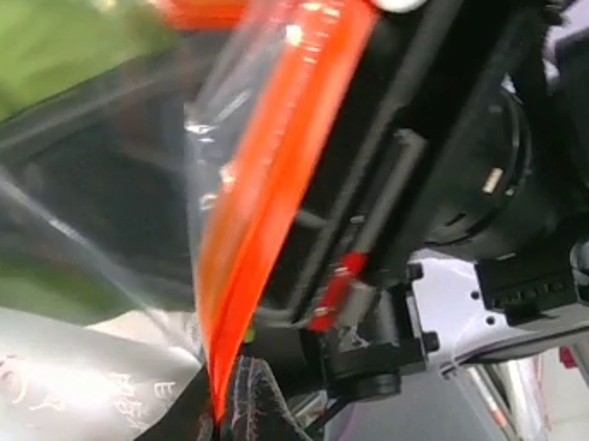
Am I right that point (361,215) is closer to the camera than point (188,105), or not? Return a boolean. false
How far is point (126,241) from where the picture was taken? Tell me briefly. Somewhere near 131 mm.
For point (172,76) and point (395,201), which is farther from the camera? Tell me briefly. Probably point (395,201).
How far from point (126,241) is point (188,105)? Answer in a sentence. It comes to 26 mm.
If I'm looking through this camera, how far away is point (258,400)? Answer in a sentence. Point (258,400) sits about 114 mm away.
So how far away from us is point (253,18) in this picture? Tell me briefly. Somewhere near 134 mm.
How far is point (172,76) away from point (258,400)? Tell me briefly. About 58 mm.
